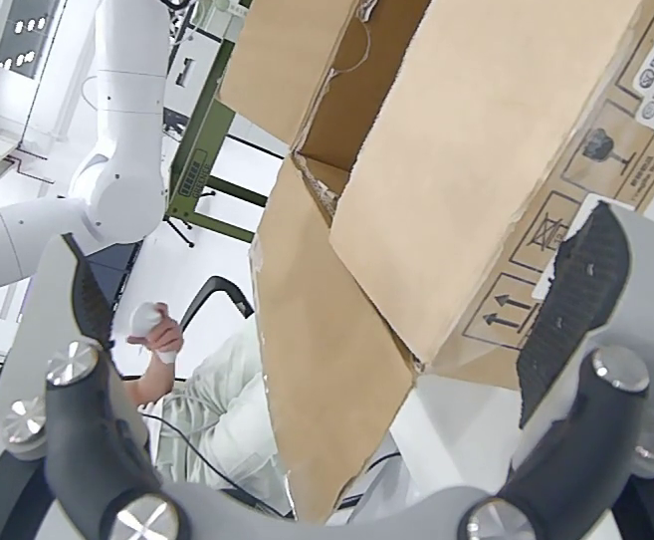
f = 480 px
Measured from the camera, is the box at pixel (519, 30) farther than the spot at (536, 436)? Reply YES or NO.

YES

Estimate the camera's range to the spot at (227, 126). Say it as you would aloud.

ninety-eight centimetres

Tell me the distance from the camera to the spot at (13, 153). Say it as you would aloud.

six hundred fourteen centimetres

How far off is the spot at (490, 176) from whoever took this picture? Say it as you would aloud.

nineteen centimetres

